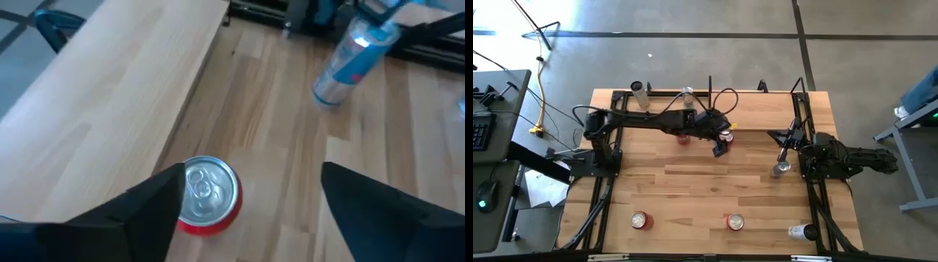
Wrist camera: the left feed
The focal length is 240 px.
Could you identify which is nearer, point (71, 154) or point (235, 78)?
point (71, 154)

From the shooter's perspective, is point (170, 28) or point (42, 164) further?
point (170, 28)

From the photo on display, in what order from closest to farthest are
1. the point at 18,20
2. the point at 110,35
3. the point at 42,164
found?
the point at 42,164, the point at 110,35, the point at 18,20

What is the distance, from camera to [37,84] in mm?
312

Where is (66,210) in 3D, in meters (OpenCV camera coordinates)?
(-0.177, 0.082, 0.245)

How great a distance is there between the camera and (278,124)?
0.361 metres

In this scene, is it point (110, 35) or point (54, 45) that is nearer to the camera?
point (110, 35)

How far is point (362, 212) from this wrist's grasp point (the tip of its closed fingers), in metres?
0.046

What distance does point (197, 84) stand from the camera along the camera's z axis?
38.5 cm

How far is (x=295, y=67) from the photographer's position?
16.38 inches

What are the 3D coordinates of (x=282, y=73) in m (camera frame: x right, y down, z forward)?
(0.085, -0.102, 0.407)

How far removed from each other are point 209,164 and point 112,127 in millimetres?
169

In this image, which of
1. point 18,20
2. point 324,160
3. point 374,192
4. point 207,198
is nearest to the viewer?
point 374,192

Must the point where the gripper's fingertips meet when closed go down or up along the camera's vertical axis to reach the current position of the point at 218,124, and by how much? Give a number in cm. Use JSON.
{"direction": "up", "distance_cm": 3.1}

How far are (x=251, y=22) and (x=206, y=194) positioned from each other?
391mm

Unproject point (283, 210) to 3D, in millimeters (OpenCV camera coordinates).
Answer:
(64, 100, 303)

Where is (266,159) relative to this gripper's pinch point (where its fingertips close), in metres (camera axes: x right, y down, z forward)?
(0.036, 0.019, 0.224)

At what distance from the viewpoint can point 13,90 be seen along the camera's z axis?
126.9 cm

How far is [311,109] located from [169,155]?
0.231 metres

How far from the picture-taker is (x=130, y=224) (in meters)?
0.061

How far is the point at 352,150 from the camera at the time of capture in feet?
1.144

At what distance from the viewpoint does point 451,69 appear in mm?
434

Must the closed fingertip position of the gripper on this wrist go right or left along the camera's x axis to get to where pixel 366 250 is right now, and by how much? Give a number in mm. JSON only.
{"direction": "right", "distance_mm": 34}

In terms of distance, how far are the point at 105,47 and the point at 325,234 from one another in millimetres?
405

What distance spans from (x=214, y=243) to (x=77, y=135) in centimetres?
21.1

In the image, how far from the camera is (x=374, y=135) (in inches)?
14.25

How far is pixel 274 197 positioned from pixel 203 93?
0.192 meters
